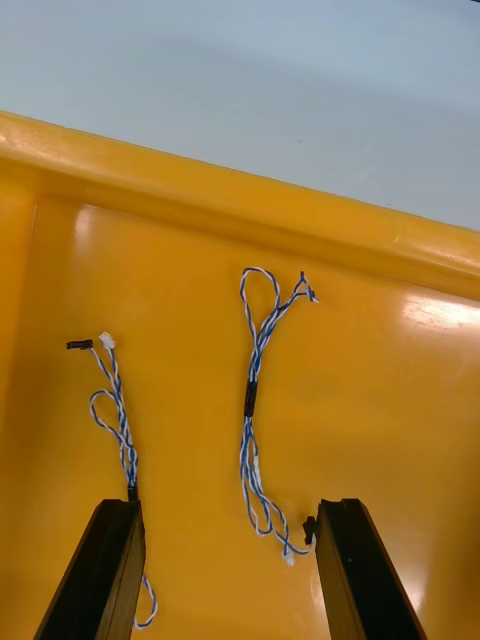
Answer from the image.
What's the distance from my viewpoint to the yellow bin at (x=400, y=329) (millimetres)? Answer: It's 205mm away.
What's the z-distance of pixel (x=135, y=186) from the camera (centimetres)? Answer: 13.5cm, roughly.
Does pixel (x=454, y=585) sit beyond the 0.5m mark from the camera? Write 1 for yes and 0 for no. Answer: 0
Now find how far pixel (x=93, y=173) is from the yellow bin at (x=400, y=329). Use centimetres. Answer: Best guess: 16.2cm.
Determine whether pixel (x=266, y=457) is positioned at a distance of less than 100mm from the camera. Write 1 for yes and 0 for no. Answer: 0
